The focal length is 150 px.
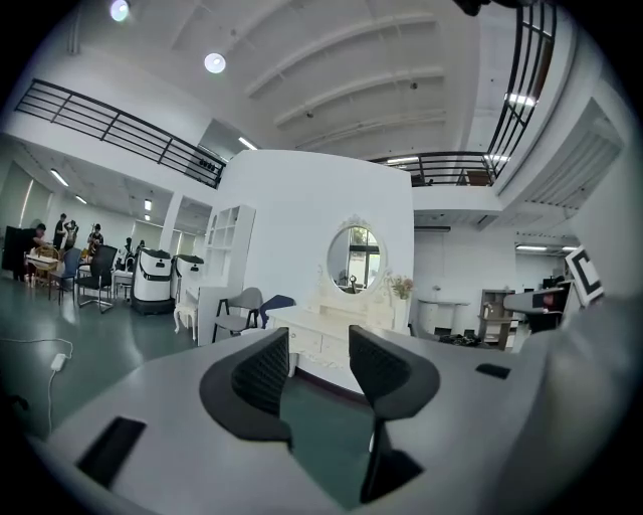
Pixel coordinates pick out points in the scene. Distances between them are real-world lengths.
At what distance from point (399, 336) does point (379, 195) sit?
1.374 meters

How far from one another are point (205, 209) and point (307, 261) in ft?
11.826

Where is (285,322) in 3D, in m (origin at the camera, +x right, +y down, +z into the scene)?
(-0.236, 0.463, 0.975)

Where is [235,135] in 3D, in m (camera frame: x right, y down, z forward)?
(-2.742, -3.873, 3.788)

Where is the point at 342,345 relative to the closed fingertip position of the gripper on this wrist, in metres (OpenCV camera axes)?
(0.113, 0.453, 0.659)

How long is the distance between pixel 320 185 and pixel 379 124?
481.3 centimetres

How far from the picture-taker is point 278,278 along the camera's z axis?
165.1cm

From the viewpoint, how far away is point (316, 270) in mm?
1427

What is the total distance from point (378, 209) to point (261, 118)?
226.84 inches

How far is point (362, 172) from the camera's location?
136.8 centimetres

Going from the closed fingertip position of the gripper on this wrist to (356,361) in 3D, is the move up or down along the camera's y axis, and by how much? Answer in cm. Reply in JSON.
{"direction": "down", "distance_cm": 2.6}

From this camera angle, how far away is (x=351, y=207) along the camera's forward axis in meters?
1.350

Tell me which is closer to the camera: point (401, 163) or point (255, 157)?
point (255, 157)

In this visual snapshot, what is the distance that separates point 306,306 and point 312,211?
0.942 meters

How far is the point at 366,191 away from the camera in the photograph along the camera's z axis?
1308 mm

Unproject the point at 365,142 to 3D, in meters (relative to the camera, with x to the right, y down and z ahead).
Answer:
(1.725, -4.333, 4.948)

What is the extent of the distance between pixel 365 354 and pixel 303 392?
157.0 cm

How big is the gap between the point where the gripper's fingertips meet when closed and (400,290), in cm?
102.3

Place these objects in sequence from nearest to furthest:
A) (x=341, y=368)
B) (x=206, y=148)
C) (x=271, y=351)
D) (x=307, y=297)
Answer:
(x=271, y=351) < (x=341, y=368) < (x=307, y=297) < (x=206, y=148)

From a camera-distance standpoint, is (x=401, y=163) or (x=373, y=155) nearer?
(x=401, y=163)

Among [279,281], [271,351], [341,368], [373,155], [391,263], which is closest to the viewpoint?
[271,351]

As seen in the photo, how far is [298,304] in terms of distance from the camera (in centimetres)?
147.4

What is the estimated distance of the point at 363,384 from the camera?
3.47 inches

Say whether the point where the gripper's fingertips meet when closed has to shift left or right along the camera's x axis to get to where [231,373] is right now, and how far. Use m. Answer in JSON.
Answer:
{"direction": "left", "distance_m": 0.047}

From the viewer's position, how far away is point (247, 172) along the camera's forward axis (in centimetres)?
251.6

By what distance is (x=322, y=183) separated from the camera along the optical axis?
1.572m

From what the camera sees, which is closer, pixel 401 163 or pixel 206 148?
pixel 401 163
